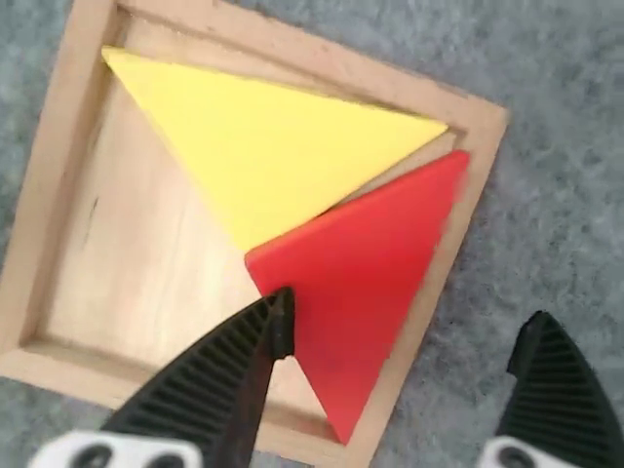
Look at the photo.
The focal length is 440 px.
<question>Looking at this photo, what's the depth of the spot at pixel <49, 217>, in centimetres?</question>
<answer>Around 12.7 cm</answer>
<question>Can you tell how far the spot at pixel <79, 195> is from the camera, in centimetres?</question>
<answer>Around 13.1 cm</answer>
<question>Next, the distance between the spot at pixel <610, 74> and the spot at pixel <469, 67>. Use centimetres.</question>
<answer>Around 4.4 cm</answer>
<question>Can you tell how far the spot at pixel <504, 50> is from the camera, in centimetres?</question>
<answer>Around 13.3 cm</answer>
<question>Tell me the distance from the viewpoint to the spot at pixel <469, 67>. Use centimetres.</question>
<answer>Around 13.3 cm</answer>
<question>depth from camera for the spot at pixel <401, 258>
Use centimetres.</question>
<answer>Around 13.1 cm</answer>
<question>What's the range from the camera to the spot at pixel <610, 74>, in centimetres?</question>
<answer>Around 13.5 cm</answer>
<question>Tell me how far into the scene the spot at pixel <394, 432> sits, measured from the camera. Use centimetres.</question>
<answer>Around 14.8 cm</answer>
